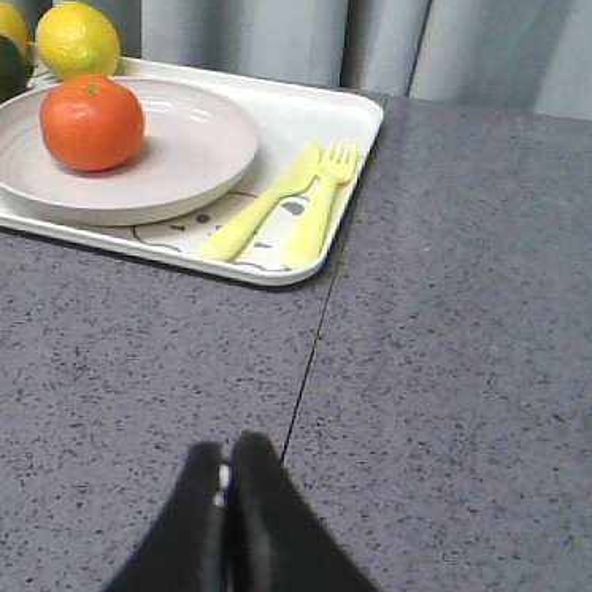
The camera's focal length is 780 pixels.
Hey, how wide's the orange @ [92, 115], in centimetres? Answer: 7.0 cm wide.
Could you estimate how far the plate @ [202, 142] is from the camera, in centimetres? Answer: That's 59.0 cm.
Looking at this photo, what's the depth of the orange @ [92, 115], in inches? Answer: The camera is 20.4 in from the orange @ [92, 115].
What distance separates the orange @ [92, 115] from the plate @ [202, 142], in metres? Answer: Around 0.101 m.
